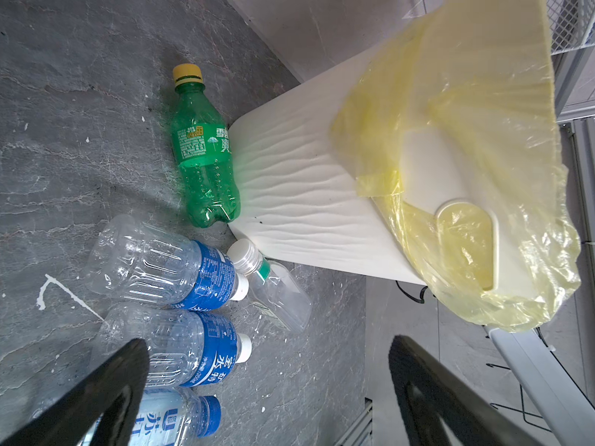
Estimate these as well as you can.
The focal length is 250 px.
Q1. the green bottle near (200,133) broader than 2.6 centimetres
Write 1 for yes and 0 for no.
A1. 1

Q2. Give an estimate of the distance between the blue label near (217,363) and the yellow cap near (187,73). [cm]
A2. 27.6 centimetres

